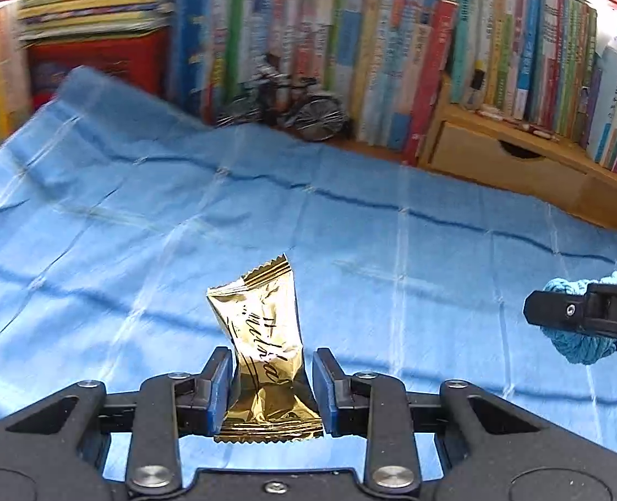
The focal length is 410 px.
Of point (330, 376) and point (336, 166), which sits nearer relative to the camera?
point (330, 376)

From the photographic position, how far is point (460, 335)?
35.1cm

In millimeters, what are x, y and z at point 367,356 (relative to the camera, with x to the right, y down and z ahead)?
(48, 85, 323)

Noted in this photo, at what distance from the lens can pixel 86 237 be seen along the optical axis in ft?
1.201

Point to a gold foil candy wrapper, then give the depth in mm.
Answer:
(265, 346), 148 mm

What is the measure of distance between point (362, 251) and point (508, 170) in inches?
10.63

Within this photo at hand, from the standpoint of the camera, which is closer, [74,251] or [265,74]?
[74,251]

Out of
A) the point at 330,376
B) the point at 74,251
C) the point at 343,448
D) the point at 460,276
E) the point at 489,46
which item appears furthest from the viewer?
the point at 489,46

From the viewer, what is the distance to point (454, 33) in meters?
0.447

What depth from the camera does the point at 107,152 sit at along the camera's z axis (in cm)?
45.9

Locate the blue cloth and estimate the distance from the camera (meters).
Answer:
(113, 242), 0.367 meters

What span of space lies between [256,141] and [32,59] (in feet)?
1.205

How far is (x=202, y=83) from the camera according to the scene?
50.5 cm

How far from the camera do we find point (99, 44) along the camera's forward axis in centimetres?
43.8

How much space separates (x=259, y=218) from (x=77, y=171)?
227 millimetres

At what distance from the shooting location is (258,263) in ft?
1.230

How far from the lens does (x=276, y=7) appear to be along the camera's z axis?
1.475 feet

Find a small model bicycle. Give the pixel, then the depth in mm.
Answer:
[284, 102], 532 mm

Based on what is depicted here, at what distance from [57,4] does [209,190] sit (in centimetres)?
36.1

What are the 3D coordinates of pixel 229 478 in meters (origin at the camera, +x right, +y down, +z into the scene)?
(-0.012, 0.037, 0.059)
